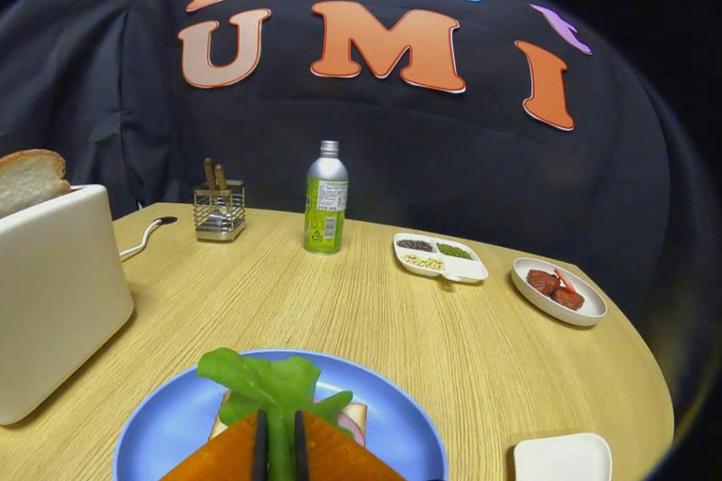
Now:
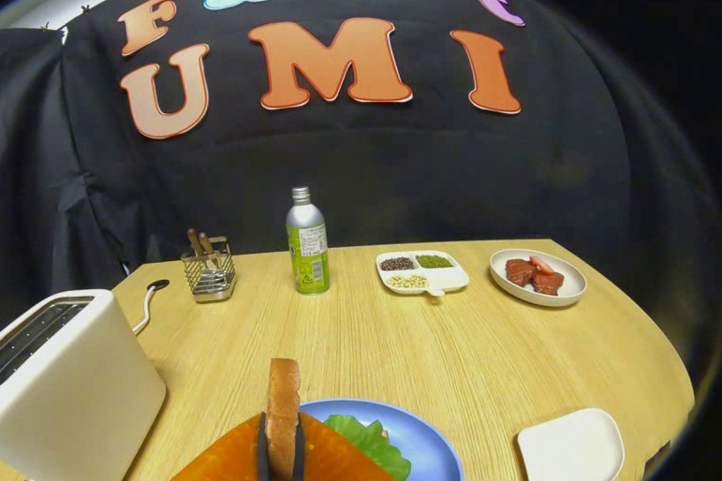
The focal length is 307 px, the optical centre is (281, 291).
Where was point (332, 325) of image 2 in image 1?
[333, 285]
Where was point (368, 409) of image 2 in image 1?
[351, 375]
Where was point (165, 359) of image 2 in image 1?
[145, 285]
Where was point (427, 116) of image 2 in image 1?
[476, 112]
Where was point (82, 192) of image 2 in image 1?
[116, 127]
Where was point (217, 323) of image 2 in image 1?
[212, 261]
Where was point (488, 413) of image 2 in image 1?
[486, 411]
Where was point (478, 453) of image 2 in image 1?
[467, 458]
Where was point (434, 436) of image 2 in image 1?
[421, 421]
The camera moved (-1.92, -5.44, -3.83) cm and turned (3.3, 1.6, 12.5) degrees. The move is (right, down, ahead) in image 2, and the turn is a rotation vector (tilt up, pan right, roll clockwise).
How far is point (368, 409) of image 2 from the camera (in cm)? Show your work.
Match in image 1: (351, 375)
Lens distortion: too large to triangulate
Depth by eye ≈ 26.6 cm
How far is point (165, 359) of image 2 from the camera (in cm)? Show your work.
Match in image 1: (145, 285)
Lens distortion: too large to triangulate
Depth by eye ≈ 41.0 cm
